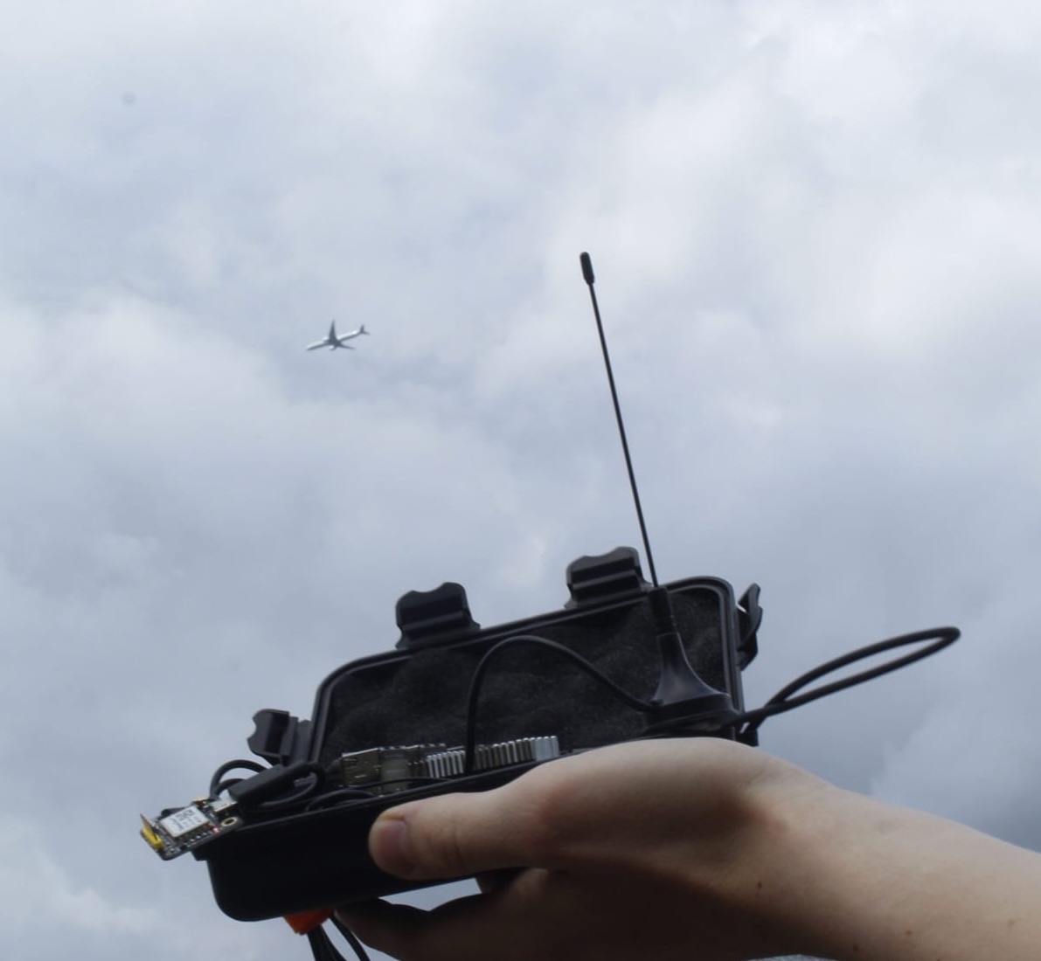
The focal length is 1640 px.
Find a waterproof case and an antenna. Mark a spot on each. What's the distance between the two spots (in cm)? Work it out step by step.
Waterproof case: at (434, 719), depth ≈ 64.6 cm
Antenna: at (675, 660), depth ≈ 55.3 cm
Gap across the image ≈ 9.2 cm
Depth gap = 64.6 − 55.3 = 9.3 cm
Distance = √(gap across the image² + depth gap²) = √(9.2² + 9.3²) = 13.1 cm
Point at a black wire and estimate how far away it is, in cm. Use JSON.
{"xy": [850, 681], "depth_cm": 52.5}
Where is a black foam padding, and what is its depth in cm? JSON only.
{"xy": [522, 683], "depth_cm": 64.8}
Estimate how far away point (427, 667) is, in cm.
66.3
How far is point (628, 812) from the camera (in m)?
0.484
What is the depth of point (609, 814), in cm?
48.5
